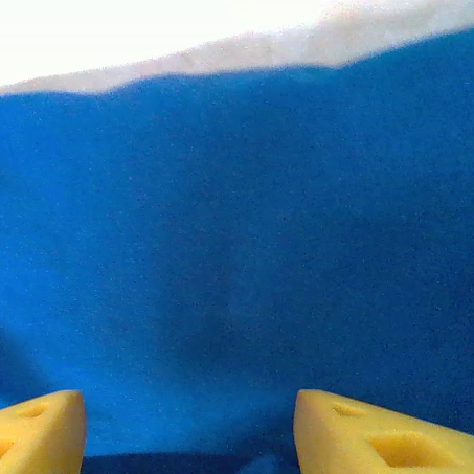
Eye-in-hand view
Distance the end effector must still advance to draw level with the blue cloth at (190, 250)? 0.045 metres.
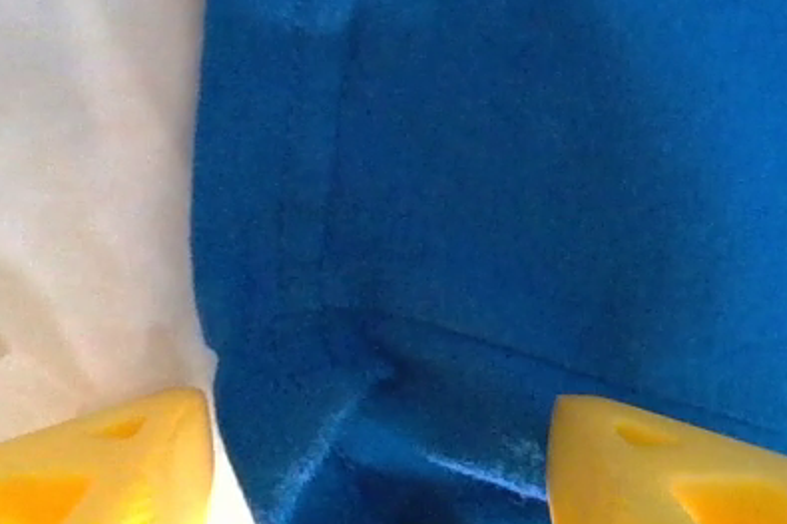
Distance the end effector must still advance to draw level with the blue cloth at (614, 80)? 0.032 metres.
